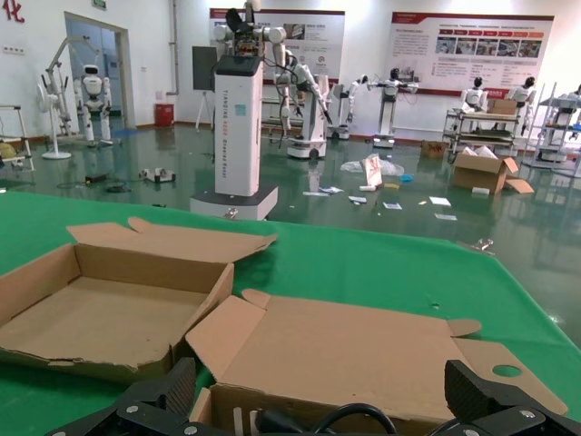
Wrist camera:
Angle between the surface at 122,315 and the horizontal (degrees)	1 deg
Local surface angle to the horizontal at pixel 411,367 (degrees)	12 deg
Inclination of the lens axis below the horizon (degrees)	20 deg
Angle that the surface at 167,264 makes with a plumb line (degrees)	5 deg
